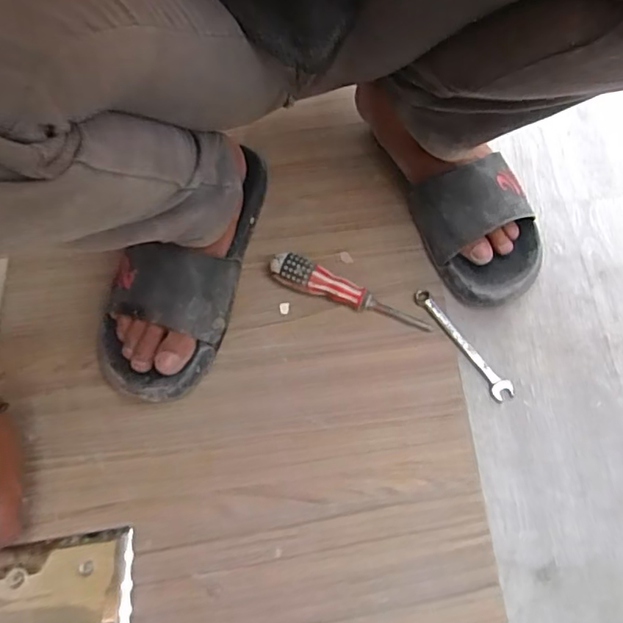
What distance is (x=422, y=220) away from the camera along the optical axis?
56.9 cm

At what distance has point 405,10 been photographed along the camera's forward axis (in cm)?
34.4

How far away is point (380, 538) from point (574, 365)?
24.1cm

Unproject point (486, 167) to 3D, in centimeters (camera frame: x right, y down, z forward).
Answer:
(17.6, -14.5, 52.6)

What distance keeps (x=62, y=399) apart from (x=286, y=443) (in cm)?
21.9

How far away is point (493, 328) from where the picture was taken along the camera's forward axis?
53.2cm

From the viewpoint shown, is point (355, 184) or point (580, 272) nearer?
point (580, 272)

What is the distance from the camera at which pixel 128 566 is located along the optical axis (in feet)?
1.724

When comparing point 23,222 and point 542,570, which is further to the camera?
point 542,570

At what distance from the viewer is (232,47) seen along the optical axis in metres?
0.348

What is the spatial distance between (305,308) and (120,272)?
0.178 meters

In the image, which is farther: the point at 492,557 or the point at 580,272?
the point at 580,272

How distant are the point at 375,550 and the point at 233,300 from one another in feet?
0.884

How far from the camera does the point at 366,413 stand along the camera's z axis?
1.750 feet

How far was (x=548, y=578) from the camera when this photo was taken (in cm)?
46.4

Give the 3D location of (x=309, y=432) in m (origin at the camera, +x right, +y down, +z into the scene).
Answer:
(0.002, 0.111, 0.536)

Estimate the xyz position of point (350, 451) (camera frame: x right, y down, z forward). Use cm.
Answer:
(3.9, 12.7, 52.6)

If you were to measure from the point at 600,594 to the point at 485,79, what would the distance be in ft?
1.384

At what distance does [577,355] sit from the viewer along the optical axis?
516 millimetres

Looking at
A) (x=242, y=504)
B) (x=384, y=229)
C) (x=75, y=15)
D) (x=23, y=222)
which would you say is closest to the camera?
(x=75, y=15)

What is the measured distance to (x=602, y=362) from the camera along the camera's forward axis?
1.678ft

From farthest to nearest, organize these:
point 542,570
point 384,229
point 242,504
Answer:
point 384,229 > point 242,504 > point 542,570

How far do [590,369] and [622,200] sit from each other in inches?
7.68
